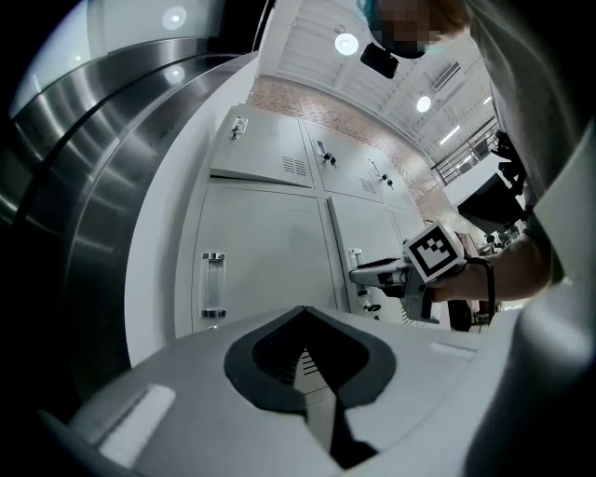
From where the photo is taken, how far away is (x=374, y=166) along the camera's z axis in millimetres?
578

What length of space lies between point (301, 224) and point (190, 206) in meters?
0.232

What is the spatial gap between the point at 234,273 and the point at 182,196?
19.5cm

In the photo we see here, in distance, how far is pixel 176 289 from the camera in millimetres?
172

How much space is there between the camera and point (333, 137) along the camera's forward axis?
1.816 feet

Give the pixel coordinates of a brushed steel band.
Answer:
(94, 206)

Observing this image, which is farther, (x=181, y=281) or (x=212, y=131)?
(x=212, y=131)

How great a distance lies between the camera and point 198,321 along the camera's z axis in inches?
6.63

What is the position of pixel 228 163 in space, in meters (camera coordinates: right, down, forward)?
(-0.172, -0.175, 0.298)

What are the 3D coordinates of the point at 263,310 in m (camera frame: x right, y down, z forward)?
(-0.060, 0.124, 0.212)

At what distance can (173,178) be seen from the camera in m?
0.198

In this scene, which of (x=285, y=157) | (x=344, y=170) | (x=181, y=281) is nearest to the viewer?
(x=181, y=281)

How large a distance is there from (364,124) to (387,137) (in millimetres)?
710

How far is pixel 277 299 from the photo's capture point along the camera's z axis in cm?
22.8

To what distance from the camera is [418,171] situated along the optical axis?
229.4cm

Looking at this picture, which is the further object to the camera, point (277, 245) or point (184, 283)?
point (277, 245)

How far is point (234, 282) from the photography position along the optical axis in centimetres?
21.4

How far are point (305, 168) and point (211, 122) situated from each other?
32.8 centimetres
